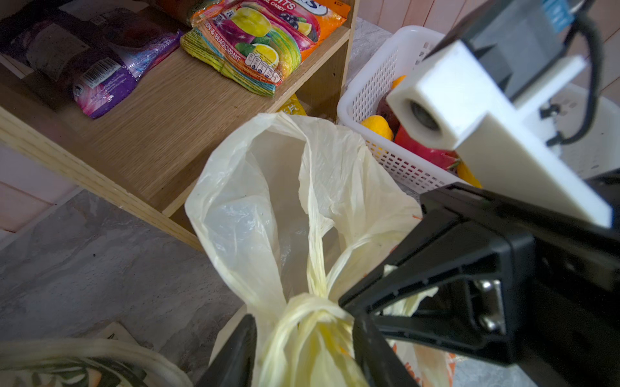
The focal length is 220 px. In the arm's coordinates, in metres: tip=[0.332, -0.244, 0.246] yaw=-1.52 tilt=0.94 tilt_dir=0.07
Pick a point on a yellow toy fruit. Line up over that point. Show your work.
Yellow toy fruit: at (375, 123)
Spot straight below the gripper: (306, 320)
Gap right in the image ≈ 0.119 m
Gap up in the image ≈ 0.268 m
Image right, in the arm's axes = (cos(yaw), sin(yaw)) = (cos(-1.52), sin(-1.52)) = (0.051, -0.999)
Image up, in the arm's axes = (-sin(yaw), cos(yaw)) = (0.999, 0.051)
Move = gap right · image right + gap up · image up = 0.119 · (0.051, -0.999) + 0.268 · (0.999, 0.051) = (0.274, -0.105) m
Target = tip + move = (0.332, -0.244) + (0.274, -0.105) = (0.606, -0.349) m
Distance to move = √(0.274² + (-0.105)²) = 0.293 m
Lined up before moving (within 0.02 m)? 0.293 ≥ 0.02, so no
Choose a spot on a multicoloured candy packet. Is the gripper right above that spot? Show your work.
Multicoloured candy packet: at (255, 38)
Spot straight below the gripper: (306, 320)
Gap right in the image ≈ -0.048 m
Gap up in the image ≈ 0.247 m
Image right, in the arm's axes = (cos(yaw), sin(yaw)) = (cos(-1.52), sin(-1.52)) = (0.051, -0.999)
Image up, in the arm's axes = (-sin(yaw), cos(yaw)) = (0.999, 0.051)
Move = gap right · image right + gap up · image up = -0.048 · (0.051, -0.999) + 0.247 · (0.999, 0.051) = (0.244, 0.061) m
Target = tip + move = (0.332, -0.244) + (0.244, 0.061) = (0.576, -0.183) m
Distance to move = √(0.244² + 0.061²) = 0.252 m
Lined up (within 0.02 m)? 0.252 ≥ 0.02, so no
